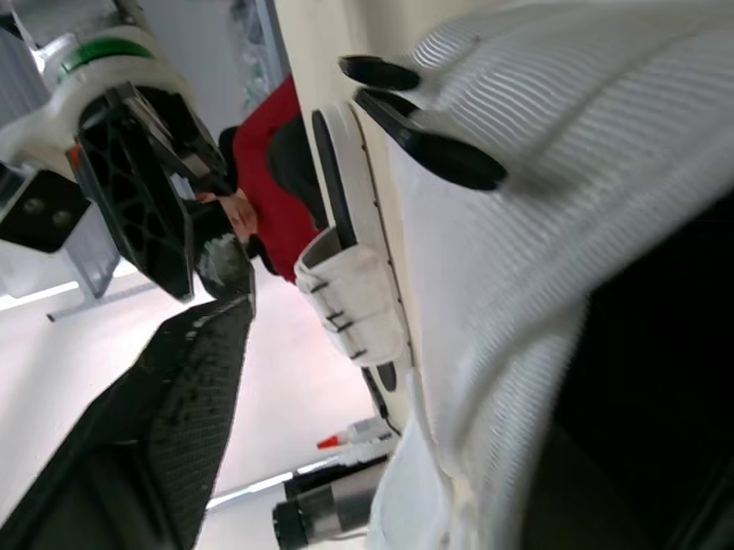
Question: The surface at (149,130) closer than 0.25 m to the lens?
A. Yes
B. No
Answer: A

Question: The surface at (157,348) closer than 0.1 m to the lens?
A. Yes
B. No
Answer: A

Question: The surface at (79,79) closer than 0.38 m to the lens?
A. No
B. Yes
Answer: B

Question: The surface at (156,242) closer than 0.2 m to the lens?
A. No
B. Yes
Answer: B

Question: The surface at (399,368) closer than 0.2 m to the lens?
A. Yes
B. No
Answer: B

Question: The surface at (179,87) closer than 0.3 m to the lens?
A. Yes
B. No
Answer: A

